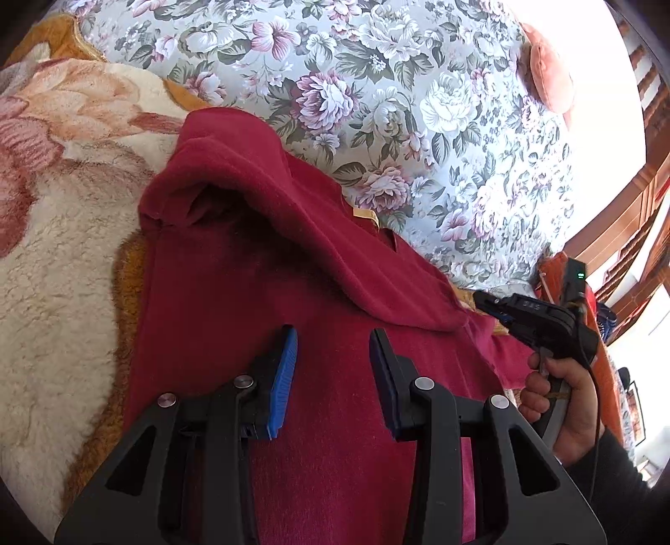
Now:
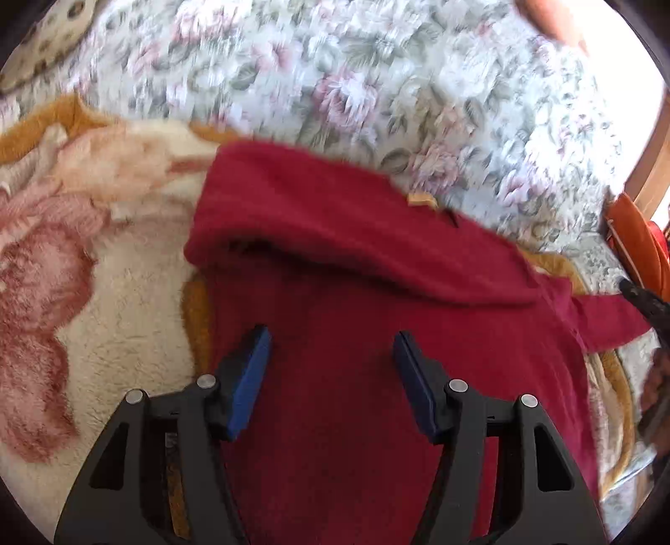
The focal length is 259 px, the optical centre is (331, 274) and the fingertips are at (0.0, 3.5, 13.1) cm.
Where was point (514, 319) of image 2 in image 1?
[437, 345]
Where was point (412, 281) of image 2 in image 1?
[355, 287]
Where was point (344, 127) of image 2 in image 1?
[310, 128]
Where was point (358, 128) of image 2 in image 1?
[323, 133]
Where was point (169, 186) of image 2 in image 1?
[127, 139]
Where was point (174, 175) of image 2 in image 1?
[136, 128]
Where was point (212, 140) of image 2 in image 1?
[181, 105]
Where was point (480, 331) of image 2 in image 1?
[401, 350]
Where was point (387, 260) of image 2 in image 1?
[340, 259]
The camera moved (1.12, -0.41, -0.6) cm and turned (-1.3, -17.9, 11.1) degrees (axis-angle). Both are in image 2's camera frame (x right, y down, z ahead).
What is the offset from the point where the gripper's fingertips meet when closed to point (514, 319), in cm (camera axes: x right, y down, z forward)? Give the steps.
Match in image 1: (437, 345)
Lens distortion: too large to triangulate
Depth ≈ 18.4 cm
Right of the camera ≈ 16.1 cm
Down from the camera ≈ 4.0 cm
Offset = (right, down, depth) - fingertips = (16.1, 4.0, 18.4) - (0.0, 3.5, 13.1) = (16.1, 0.5, 5.3) cm
If I closed now, would that point be between the fingertips? no
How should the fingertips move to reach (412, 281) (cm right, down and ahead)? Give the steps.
Match in image 1: (355, 287)
Lens distortion: too large to triangulate
Depth ≈ 15.4 cm
Right of the camera ≈ 5.0 cm
Down from the camera ≈ 0.4 cm
Offset = (right, down, depth) - fingertips = (5.0, 0.4, 15.4) - (0.0, 3.5, 13.1) = (5.0, -3.1, 2.3) cm
If I closed now, would that point be between the fingertips? no
